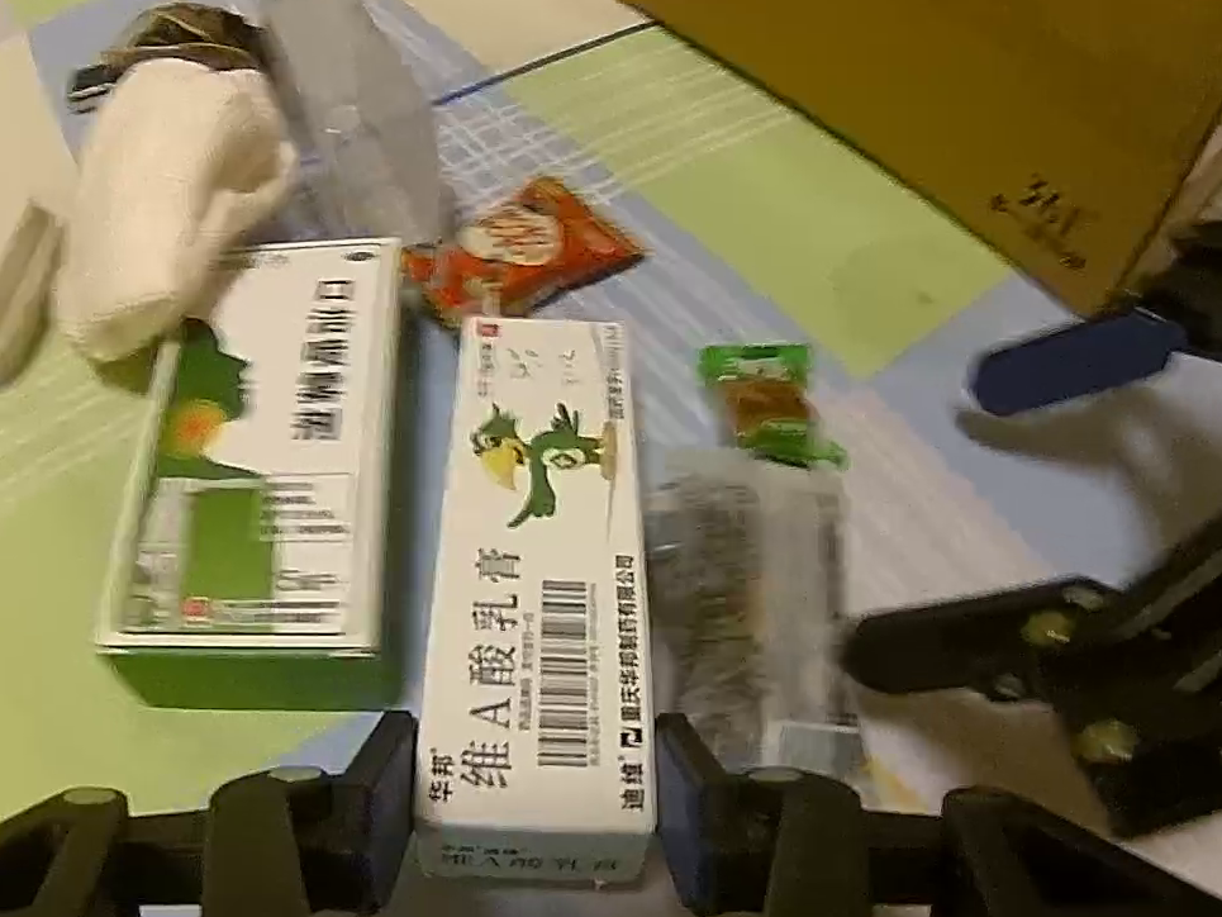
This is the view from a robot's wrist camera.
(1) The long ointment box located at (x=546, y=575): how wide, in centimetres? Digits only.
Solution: 3.7
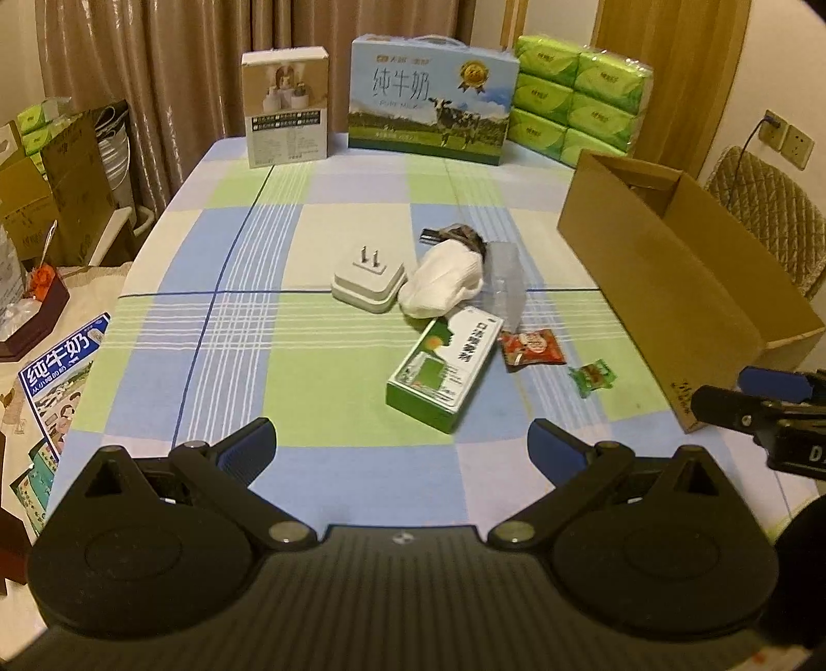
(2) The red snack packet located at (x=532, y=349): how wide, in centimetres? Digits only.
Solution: 3.1
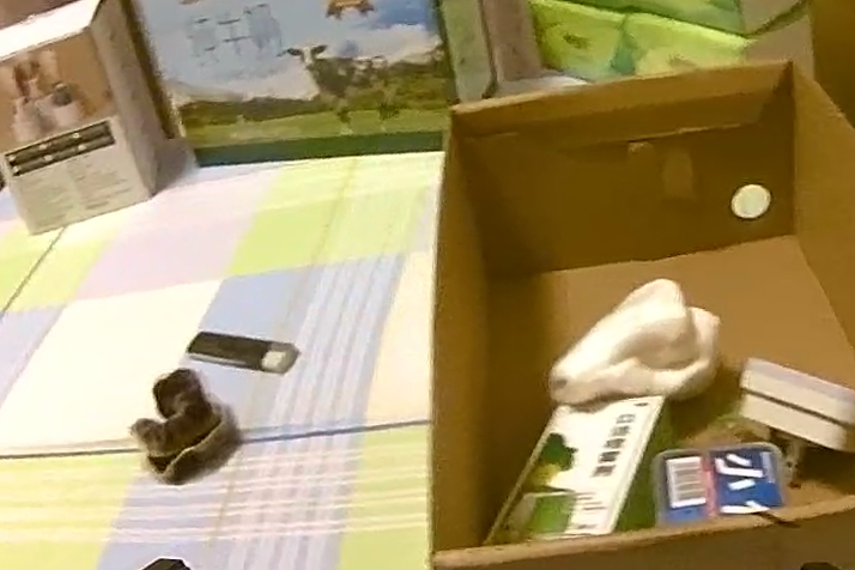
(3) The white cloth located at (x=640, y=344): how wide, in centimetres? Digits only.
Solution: 5.3
